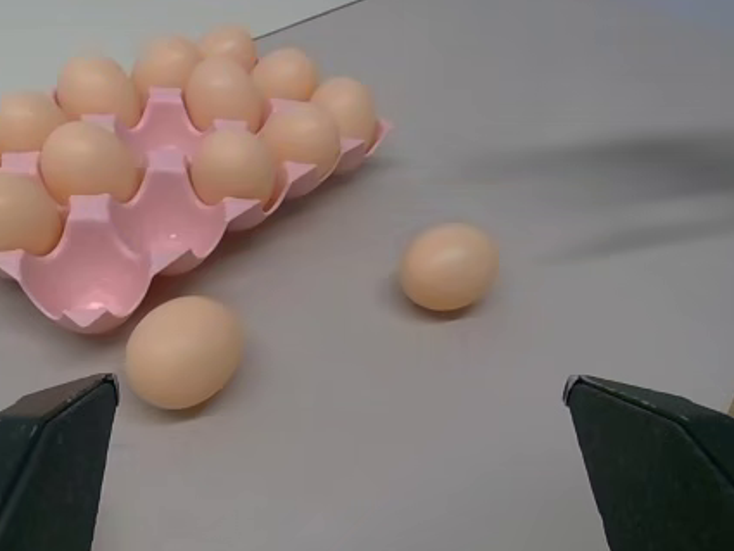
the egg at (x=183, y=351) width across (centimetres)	4
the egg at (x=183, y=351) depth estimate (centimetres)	23
